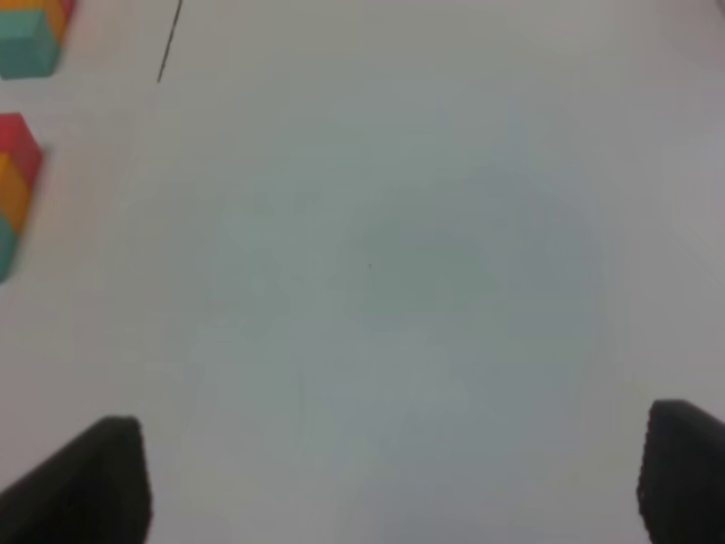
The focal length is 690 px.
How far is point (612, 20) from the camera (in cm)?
61.3
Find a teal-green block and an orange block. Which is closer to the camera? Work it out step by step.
Teal-green block: pixel (28, 45), depth ≈ 53.2 cm
Orange block: pixel (14, 187), depth ≈ 44.7 cm
Compare the depths: 44.7 < 53.2
Closer to the camera: orange block
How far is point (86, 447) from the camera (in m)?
0.103
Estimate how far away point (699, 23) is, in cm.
61.5
